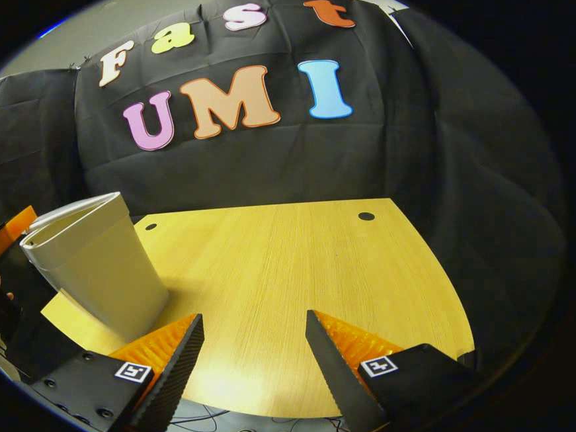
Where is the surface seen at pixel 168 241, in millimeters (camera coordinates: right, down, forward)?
(-384, 85, 630)

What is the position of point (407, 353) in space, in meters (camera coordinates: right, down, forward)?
(0.063, 0.070, 0.073)

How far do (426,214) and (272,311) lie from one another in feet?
3.057

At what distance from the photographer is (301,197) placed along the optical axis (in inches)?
36.24

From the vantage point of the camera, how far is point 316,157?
84.5cm

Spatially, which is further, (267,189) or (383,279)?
(267,189)

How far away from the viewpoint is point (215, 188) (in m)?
0.926

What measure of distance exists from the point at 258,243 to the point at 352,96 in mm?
727

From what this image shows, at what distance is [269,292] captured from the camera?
0.402 metres

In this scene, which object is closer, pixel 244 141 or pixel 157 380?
pixel 157 380

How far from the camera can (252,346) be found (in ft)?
0.919

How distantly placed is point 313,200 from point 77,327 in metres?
0.968

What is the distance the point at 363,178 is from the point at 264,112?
49.2 centimetres

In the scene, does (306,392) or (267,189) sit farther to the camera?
(267,189)

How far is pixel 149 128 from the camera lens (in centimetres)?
78.3

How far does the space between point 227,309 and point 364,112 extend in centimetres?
88.5

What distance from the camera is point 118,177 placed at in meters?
0.893

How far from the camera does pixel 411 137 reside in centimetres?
76.9

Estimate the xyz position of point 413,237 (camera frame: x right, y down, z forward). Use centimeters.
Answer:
(37.2, 5.5, 56.1)

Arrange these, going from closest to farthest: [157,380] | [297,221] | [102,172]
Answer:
[157,380] < [297,221] < [102,172]

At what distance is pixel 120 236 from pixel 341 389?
35.5cm

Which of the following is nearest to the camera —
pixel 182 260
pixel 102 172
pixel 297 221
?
pixel 182 260

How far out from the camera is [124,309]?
24.9 cm
